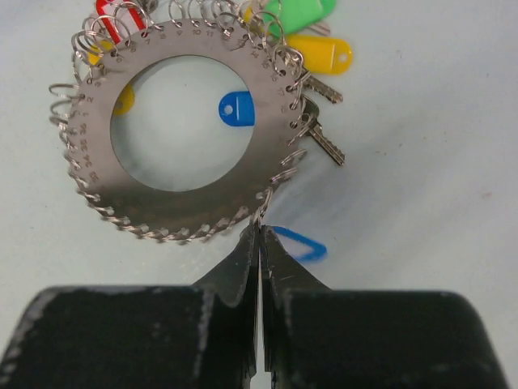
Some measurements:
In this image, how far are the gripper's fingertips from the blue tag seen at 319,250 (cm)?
7 cm.
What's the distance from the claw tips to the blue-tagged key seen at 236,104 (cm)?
9 cm.
